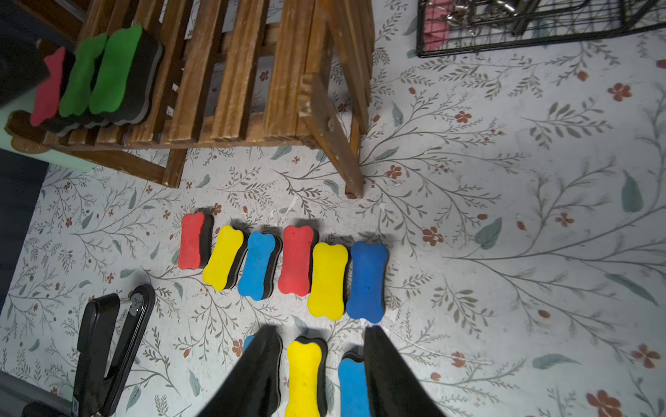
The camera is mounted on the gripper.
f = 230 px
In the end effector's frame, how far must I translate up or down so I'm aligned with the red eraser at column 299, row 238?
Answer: down 62 mm
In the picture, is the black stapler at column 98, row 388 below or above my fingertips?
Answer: below
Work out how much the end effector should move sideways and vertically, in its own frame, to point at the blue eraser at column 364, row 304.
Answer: right 39 mm, down 95 mm
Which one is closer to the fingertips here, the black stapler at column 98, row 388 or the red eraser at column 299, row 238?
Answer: the red eraser
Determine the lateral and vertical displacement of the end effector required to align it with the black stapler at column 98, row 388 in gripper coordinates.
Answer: left 286 mm, down 240 mm
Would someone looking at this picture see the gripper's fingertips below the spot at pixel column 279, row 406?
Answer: no
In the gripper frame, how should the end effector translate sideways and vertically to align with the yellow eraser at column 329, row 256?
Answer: right 6 mm, down 70 mm
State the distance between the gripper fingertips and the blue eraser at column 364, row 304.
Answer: approximately 143 mm
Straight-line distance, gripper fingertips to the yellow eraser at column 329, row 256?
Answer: approximately 154 mm
